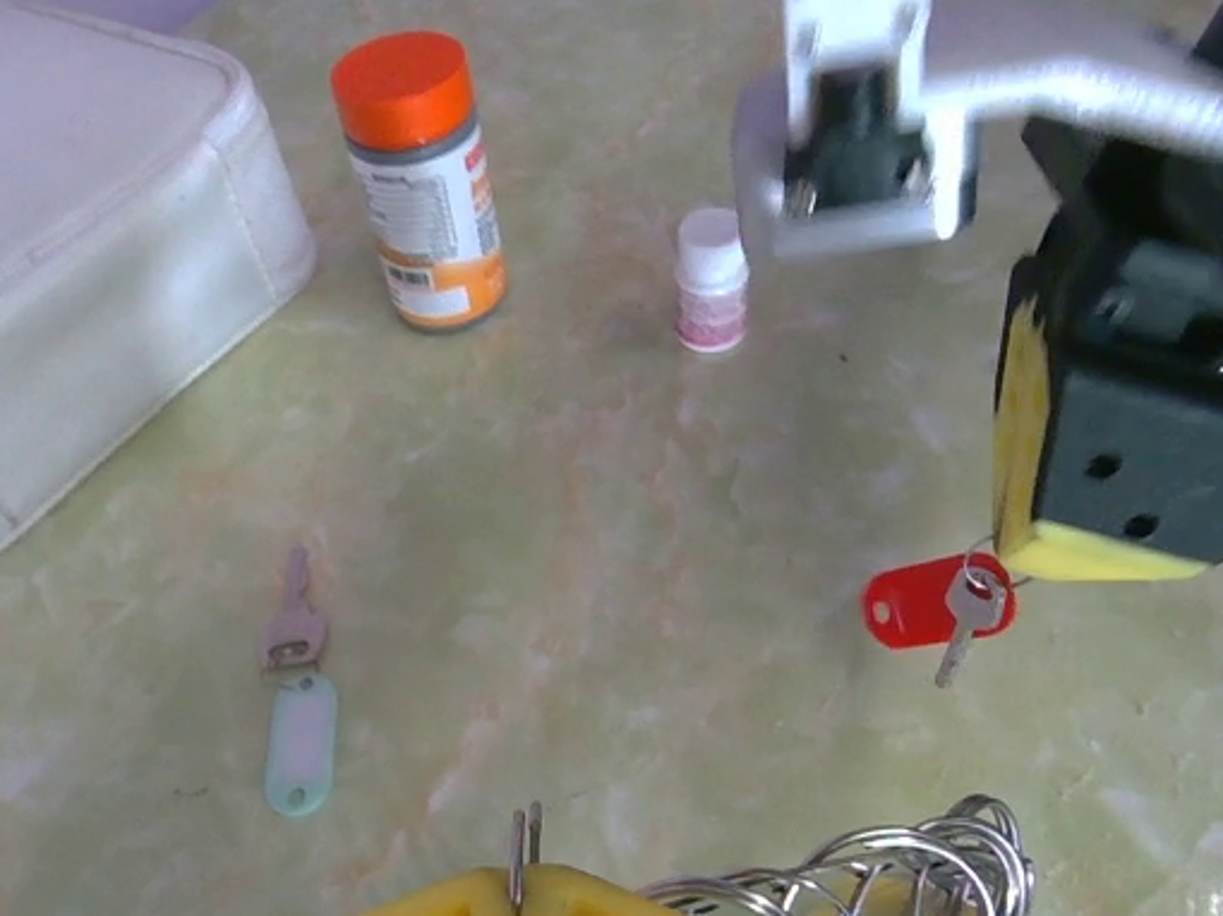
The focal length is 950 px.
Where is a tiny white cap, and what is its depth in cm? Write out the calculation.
Location: (711, 257)
Edges: (712, 207), (712, 288)
Size in pixels = 288 - 207 = 81 px
Actual size: about 3.1 cm
Distance from the camera = focal length * actual size / size in pixels = 950 * 3.1 / 81 = 36.4 cm
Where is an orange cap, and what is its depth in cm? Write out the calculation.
Location: (401, 85)
Edges: (337, 103), (469, 79)
Size in pixels = sqrt((469 - 337)^2 + (103 - 79)^2) = 134 px
Actual size: about 4.9 cm
Distance from the camera = focal length * actual size / size in pixels = 950 * 4.9 / 134 = 34.7 cm
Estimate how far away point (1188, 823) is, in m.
0.256
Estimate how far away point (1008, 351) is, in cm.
21.2
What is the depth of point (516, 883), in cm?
8.6
